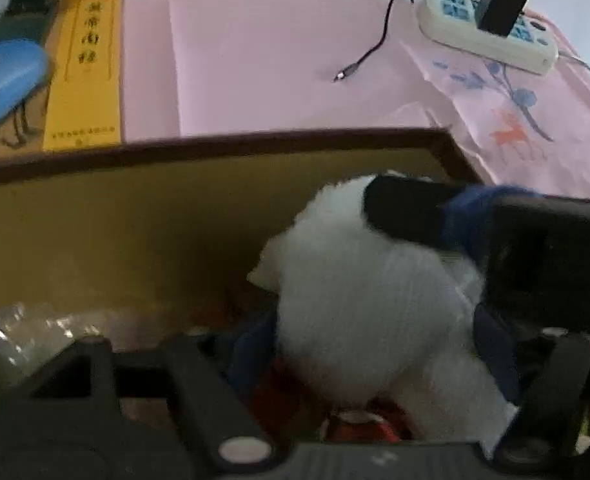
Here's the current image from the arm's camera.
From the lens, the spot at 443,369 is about 12.5 cm away.
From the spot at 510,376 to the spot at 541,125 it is 40.1 cm.
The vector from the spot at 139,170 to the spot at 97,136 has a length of 14.9 cm.
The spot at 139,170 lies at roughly 16.9 cm from the camera.
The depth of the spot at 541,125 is 41.7 cm.
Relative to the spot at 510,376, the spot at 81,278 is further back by 10.7 cm.
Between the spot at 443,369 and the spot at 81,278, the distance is 16.0 cm.
